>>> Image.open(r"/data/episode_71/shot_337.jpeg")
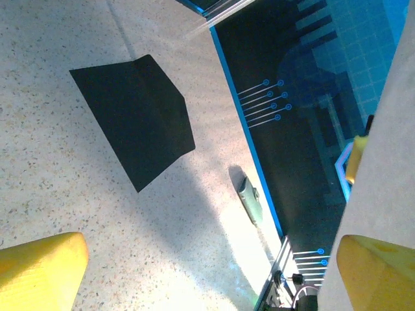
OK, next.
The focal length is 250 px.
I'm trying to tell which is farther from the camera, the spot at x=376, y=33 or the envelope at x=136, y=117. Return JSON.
{"answer": "spot at x=376, y=33"}
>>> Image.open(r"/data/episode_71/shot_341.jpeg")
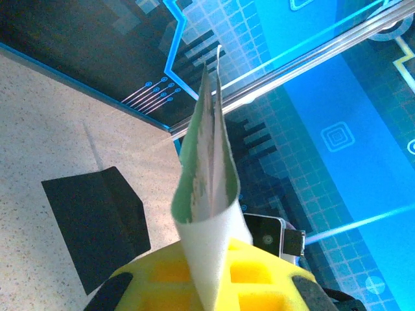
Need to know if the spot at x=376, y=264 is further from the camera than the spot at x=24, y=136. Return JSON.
{"answer": true}
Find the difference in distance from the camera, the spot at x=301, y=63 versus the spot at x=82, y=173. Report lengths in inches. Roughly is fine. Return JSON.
{"answer_in": 14}
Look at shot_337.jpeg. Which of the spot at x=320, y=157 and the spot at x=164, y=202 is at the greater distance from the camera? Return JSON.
{"answer": "spot at x=320, y=157"}
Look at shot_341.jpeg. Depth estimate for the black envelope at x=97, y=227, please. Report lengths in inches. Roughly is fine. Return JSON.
{"answer_in": 16}
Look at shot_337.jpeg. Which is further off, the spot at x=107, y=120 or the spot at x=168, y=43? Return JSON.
{"answer": "spot at x=168, y=43"}
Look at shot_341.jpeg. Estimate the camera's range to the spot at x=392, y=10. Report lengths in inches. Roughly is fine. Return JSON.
{"answer_in": 28}
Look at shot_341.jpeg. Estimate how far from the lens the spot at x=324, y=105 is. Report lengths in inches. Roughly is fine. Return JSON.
{"answer_in": 30}
